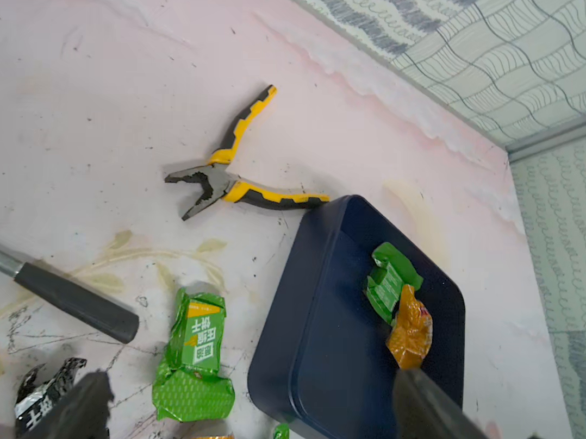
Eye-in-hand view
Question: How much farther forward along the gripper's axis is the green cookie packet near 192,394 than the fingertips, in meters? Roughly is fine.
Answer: The green cookie packet near 192,394 is 0.09 meters ahead.

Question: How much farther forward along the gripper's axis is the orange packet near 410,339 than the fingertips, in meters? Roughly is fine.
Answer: The orange packet near 410,339 is 0.20 meters ahead.

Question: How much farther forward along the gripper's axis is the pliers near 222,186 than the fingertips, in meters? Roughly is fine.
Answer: The pliers near 222,186 is 0.22 meters ahead.

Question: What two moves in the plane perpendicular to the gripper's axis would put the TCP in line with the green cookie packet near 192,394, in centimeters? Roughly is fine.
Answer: It's 4 centimeters to the left and 14 centimeters down in the gripper's frame.

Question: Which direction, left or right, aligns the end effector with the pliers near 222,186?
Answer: Going by the photo, left.

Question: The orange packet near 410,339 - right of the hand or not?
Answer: yes

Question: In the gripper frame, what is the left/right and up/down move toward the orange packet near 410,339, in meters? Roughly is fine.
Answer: To center the orange packet near 410,339 on the tool axis, the gripper moves 0.16 meters to the right and 0.21 meters down.

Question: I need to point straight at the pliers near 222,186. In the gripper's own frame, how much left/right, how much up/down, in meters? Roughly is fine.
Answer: The in-plane displacement from the gripper axis to the pliers near 222,186 amounts to 0.03 meters to the left and 0.05 meters down.

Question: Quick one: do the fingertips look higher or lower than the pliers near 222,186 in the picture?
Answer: In the picture, the fingertips appear lower than the pliers near 222,186.

